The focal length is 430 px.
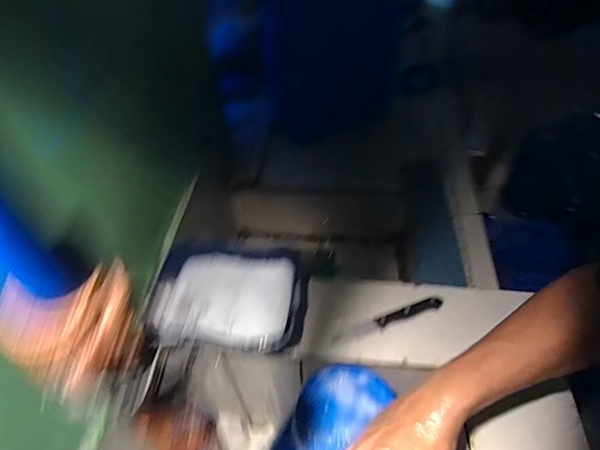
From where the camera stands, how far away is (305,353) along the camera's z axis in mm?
613

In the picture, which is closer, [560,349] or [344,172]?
[560,349]

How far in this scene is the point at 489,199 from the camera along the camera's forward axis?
186.6cm

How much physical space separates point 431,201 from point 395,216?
9.6 centimetres

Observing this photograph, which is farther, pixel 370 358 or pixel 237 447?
pixel 237 447

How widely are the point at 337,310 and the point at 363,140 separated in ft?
1.989

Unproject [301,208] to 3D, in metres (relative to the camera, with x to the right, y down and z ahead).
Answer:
(0.004, -0.044, 1.146)

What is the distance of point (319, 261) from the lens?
1.208 metres

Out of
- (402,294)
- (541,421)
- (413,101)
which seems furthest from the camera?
(413,101)

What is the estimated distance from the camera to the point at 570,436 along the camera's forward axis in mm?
531

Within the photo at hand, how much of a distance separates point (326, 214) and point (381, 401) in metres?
0.680

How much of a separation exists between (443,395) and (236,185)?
32.74 inches

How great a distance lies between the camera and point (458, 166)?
41.04 inches

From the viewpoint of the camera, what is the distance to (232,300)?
2.092 feet

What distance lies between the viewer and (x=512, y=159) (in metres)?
1.805

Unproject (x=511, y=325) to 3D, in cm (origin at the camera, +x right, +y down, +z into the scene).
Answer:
(20.4, 9.7, 41.7)

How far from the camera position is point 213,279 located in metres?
0.641

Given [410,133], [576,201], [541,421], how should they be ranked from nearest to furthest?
[541,421] → [410,133] → [576,201]

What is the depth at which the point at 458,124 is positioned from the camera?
68.25 inches

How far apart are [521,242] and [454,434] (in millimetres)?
1016

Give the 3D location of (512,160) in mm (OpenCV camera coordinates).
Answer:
(888, -270, 1808)

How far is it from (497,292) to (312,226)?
1.929ft

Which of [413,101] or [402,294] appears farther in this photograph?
[413,101]
